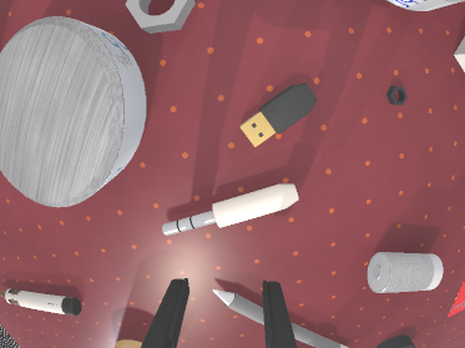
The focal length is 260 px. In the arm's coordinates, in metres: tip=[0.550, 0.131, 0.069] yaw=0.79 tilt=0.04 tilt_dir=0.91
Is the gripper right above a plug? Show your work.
Plug: pixel (238, 208)
Spot straight below the gripper: (226, 251)
Gap right in the picture ~ 0.007 m
Gap up in the picture ~ 0.033 m
Picture right, in the arm's axes = (cos(yaw), sin(yaw)) = (cos(0.79), sin(0.79)) = (0.704, 0.710)
Picture up, in the arm's axes = (-sin(yaw), cos(yaw)) = (-0.710, 0.704)
Move = gap right * picture right + gap up * picture up = 0.007 * (0.704, 0.710) + 0.033 * (-0.710, 0.704) = (-0.019, 0.028) m
Target = tip + move = (0.550, 0.131) + (-0.019, 0.028) = (0.531, 0.159) m
Distance to move = sqrt((-0.019)**2 + 0.028**2) = 0.034 m
Lined up (within 0.02 m)? 0.034 >= 0.02, so no
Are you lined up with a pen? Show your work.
Pen: pixel (298, 329)
Spot straight below the gripper: (226, 251)
Gap right in the picture ~ 0.049 m
Gap up in the picture ~ -0.067 m
Picture right, in the arm's axes = (cos(yaw), sin(yaw)) = (cos(0.79), sin(0.79)) = (0.704, 0.710)
Picture up, in the arm's axes = (-sin(yaw), cos(yaw)) = (-0.710, 0.704)
Move = gap right * picture right + gap up * picture up = 0.049 * (0.704, 0.710) + (-0.067) * (-0.710, 0.704) = (0.082, -0.012) m
Target = tip + move = (0.550, 0.131) + (0.082, -0.012) = (0.632, 0.119) m
Distance to move = sqrt(0.082**2 + (-0.012)**2) = 0.083 m
Lined up (within 0.02 m)? 0.083 >= 0.02, so no
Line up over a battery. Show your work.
Battery: pixel (404, 272)
Spot straight below the gripper: (226, 251)
Gap right in the picture ~ 0.105 m
Gap up in the picture ~ -0.008 m
Picture right, in the arm's axes = (cos(yaw), sin(yaw)) = (cos(0.79), sin(0.79)) = (0.704, 0.710)
Picture up, in the arm's axes = (-sin(yaw), cos(yaw)) = (-0.710, 0.704)
Move = gap right * picture right + gap up * picture up = 0.105 * (0.704, 0.710) + (-0.008) * (-0.710, 0.704) = (0.080, 0.069) m
Target = tip + move = (0.550, 0.131) + (0.080, 0.069) = (0.630, 0.200) m
Distance to move = sqrt(0.080**2 + 0.069**2) = 0.106 m
Lined up before the move (within 0.02 m)? 0.106 >= 0.02, so no
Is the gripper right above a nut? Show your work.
Nut: pixel (400, 95)
Spot straight below the gripper: (226, 251)
Gap right in the picture ~ 0.092 m
Gap up in the picture ~ 0.091 m
Picture right, in the arm's axes = (cos(yaw), sin(yaw)) = (cos(0.79), sin(0.79)) = (0.704, 0.710)
Picture up, in the arm's axes = (-sin(yaw), cos(yaw)) = (-0.710, 0.704)
Move = gap right * picture right + gap up * picture up = 0.092 * (0.704, 0.710) + 0.091 * (-0.710, 0.704) = (0.000, 0.129) m
Target = tip + move = (0.550, 0.131) + (0.000, 0.129) = (0.550, 0.260) m
Distance to move = sqrt(0.000**2 + 0.129**2) = 0.129 m
Lined up (within 0.02 m)? 0.129 >= 0.02, so no
